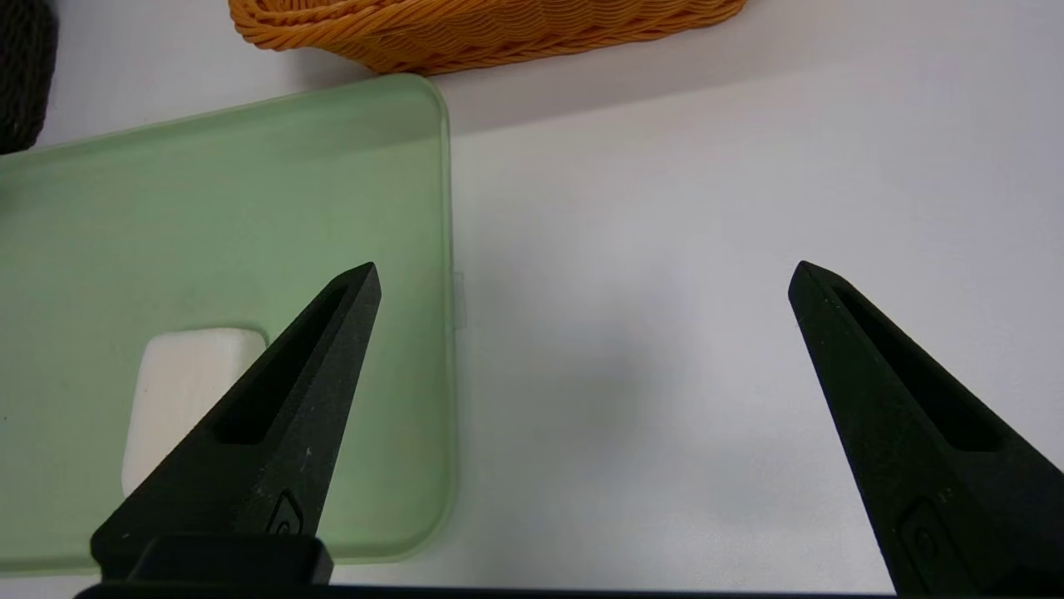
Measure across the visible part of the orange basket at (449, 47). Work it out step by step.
Physical size ≈ 22.0 cm
Edge pixels: (243, 37), (662, 37)
Apparent size = 662 − 243 = 419 px
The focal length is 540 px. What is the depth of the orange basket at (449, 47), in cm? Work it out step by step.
Distance from the camera = focal length × physical size / apparent size = 540 × 22.0 / 419 = 28.4 cm
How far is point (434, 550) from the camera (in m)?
0.26
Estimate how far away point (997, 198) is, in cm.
25.0
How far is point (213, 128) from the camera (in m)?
0.36
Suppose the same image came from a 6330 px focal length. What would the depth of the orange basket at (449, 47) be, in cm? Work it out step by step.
Distance from the camera = focal length × physical size / apparent size = 6330 × 22.0 / 419 = 332.4 cm
